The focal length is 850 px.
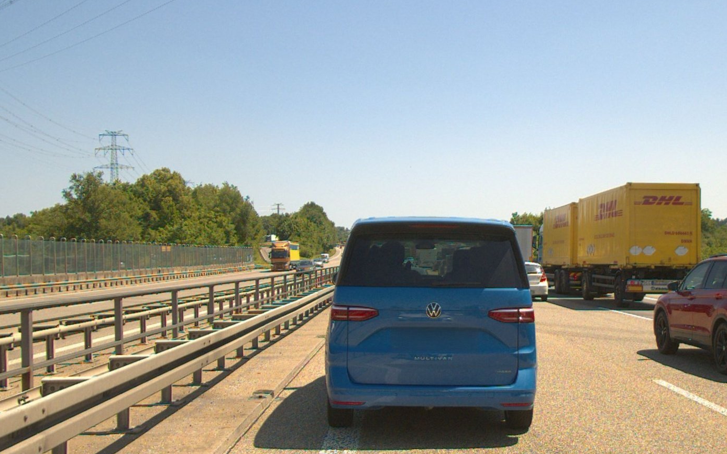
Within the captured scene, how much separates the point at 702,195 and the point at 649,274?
10.9 ft

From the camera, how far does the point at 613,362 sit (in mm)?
12762

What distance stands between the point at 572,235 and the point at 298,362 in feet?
87.4

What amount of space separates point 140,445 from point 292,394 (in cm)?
316

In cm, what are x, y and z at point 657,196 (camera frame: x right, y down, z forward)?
(986, -100, 2787)

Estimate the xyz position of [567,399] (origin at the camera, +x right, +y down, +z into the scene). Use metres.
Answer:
(2.27, 1.83, 9.23)

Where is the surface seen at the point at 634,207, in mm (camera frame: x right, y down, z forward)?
(9079, -622, 27864)

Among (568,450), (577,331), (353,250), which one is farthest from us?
(577,331)

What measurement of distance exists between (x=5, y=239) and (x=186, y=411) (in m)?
49.6

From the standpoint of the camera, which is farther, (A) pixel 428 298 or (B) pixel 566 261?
(B) pixel 566 261

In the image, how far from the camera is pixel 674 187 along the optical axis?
27799 mm

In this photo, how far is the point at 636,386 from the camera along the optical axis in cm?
1018

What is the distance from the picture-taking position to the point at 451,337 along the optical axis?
701 cm

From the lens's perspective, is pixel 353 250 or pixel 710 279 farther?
pixel 710 279

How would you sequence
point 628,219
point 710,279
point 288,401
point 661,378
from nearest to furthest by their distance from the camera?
1. point 288,401
2. point 661,378
3. point 710,279
4. point 628,219

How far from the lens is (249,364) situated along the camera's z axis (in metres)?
11.8

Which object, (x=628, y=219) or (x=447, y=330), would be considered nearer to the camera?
(x=447, y=330)

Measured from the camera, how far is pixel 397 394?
22.7ft

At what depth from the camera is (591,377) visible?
1107 centimetres

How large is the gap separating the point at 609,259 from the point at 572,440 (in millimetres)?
23908

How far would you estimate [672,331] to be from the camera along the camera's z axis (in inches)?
544

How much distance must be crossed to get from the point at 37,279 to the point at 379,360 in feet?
182

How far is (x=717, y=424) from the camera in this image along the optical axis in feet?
25.5
